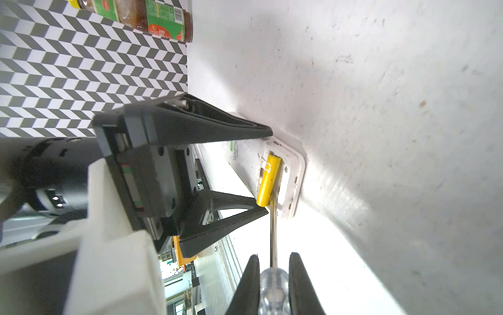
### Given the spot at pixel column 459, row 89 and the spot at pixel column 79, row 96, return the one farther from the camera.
spot at pixel column 79, row 96

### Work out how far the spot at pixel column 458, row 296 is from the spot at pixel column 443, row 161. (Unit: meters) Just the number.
0.046

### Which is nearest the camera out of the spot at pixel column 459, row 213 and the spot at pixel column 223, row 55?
spot at pixel column 459, row 213

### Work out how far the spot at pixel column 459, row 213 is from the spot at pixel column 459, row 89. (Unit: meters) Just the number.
0.039

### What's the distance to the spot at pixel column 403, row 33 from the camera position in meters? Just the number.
0.069

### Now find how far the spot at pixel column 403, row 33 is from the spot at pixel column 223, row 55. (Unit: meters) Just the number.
0.225

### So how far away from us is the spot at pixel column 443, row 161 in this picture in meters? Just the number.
0.062

